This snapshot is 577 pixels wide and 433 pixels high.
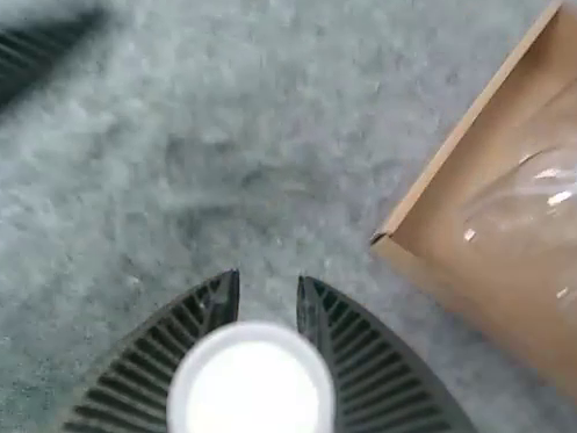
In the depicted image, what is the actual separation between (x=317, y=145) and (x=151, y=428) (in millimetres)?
231

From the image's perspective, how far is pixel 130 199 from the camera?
29.3 centimetres

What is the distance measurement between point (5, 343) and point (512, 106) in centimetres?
30.7

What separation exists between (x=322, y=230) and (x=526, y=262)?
0.113 m

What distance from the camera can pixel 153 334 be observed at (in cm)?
10.6

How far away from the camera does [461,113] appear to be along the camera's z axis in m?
0.306

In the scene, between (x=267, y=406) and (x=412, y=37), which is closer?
(x=267, y=406)

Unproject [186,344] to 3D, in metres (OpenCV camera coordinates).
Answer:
(-0.020, 0.025, 0.105)

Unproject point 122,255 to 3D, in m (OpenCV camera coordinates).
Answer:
(-0.089, 0.021, 0.286)

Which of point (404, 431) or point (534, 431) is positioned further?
point (534, 431)

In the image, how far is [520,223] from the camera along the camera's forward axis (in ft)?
0.952

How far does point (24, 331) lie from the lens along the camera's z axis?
0.277 metres

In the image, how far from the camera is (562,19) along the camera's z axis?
0.272m

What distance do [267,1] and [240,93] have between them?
65 millimetres

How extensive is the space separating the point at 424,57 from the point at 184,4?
152 mm

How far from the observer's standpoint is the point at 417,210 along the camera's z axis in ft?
0.958

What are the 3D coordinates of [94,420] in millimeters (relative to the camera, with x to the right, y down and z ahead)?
(-30, 32, 85)

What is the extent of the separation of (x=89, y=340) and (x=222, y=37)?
188 mm

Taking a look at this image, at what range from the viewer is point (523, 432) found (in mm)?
264

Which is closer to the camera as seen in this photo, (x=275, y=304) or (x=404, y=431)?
(x=404, y=431)

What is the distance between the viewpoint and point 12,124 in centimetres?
30.4
